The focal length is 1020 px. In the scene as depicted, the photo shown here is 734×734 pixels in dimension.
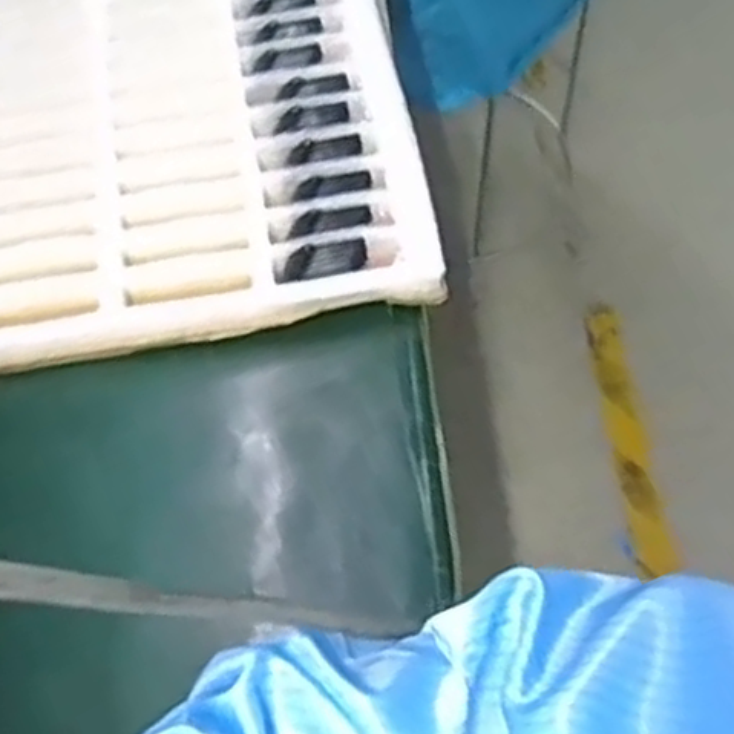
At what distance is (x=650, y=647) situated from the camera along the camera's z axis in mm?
341

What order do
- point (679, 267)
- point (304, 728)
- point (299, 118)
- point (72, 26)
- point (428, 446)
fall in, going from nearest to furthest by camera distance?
point (304, 728) < point (428, 446) < point (299, 118) < point (72, 26) < point (679, 267)

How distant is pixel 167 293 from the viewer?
52.3 cm

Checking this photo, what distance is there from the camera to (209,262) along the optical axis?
522mm

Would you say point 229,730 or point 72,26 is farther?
point 72,26

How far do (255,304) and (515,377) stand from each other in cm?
90.5

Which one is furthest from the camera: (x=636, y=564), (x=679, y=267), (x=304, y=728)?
(x=679, y=267)

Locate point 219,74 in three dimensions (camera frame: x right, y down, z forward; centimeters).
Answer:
(-8.8, -17.4, 59.3)

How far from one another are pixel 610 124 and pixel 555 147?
0.127 m

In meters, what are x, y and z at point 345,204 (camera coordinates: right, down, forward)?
(-0.012, -0.087, 0.541)

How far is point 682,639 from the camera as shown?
1.106 feet

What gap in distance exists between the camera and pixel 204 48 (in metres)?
0.605

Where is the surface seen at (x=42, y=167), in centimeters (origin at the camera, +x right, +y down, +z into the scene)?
(-18.8, -11.6, 57.1)

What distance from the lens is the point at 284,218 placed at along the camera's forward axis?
0.541 m

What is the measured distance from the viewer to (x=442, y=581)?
0.464 meters

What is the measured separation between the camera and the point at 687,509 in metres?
1.500

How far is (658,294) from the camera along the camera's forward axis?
150.6 cm

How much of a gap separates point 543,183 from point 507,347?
28.1cm

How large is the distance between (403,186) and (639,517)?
887 mm

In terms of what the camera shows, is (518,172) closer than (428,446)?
No

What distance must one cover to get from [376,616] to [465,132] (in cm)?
116.4

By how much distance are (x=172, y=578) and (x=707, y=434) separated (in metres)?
1.148
